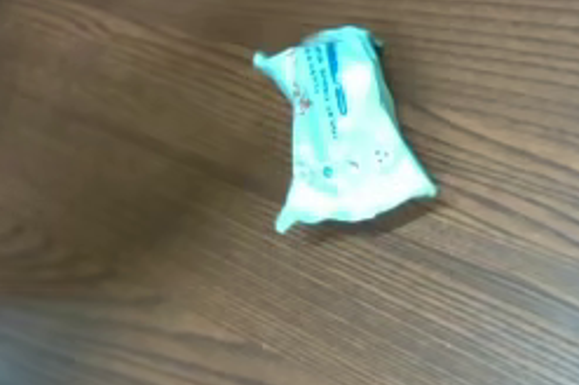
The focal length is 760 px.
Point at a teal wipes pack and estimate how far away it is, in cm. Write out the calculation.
Location: (357, 170)
Opposite edges: (299, 45), (360, 220)
Span in pixels = √((360 − 299)² + (220 − 45)²) = 185 px
Real span ≈ 10.3 cm
Distance from the camera = focal length × real span / span in pixels = 760 × 10.3 / 185 = 42.3 cm
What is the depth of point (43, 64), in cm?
55.4
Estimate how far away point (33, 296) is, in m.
0.527
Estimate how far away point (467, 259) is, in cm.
40.1
